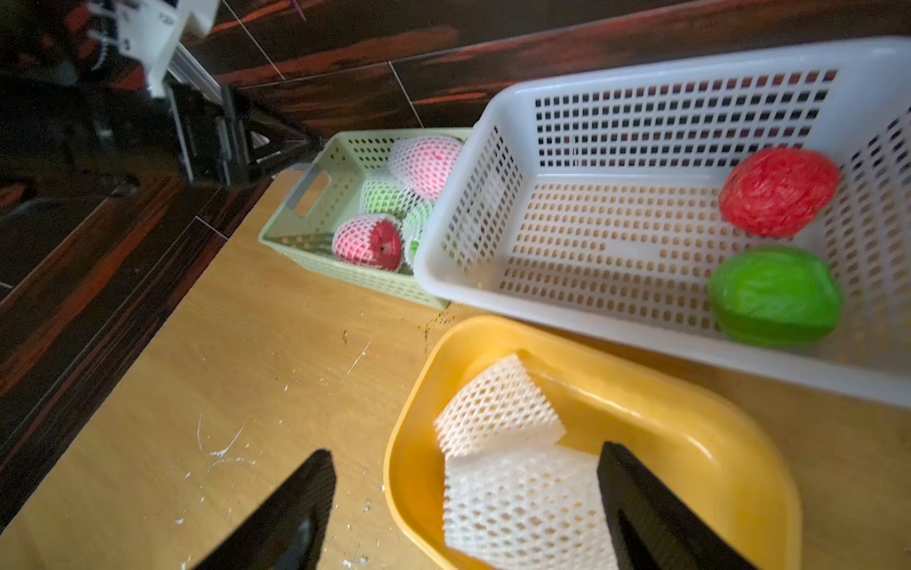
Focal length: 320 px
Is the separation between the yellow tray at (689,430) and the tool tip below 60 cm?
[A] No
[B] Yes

[B]

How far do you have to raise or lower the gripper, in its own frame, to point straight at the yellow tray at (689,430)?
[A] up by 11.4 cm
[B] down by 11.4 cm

[B]

